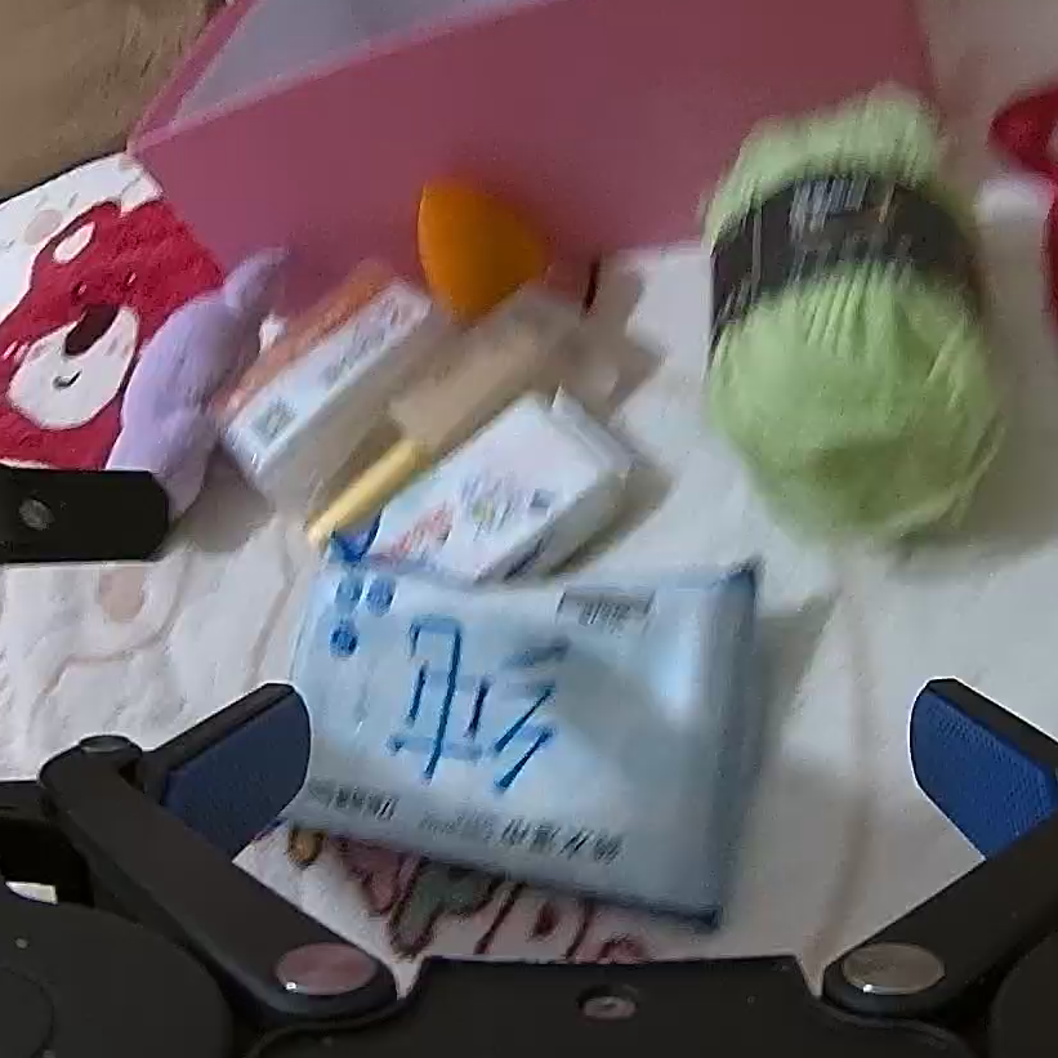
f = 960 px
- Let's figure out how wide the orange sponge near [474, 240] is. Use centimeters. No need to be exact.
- 4 cm
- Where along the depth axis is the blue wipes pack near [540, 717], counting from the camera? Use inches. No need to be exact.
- 8 in
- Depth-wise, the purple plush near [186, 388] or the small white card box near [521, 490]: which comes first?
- The small white card box
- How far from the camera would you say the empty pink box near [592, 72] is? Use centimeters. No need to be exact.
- 27 cm
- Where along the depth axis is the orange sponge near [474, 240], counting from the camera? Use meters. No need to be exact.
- 0.30 m
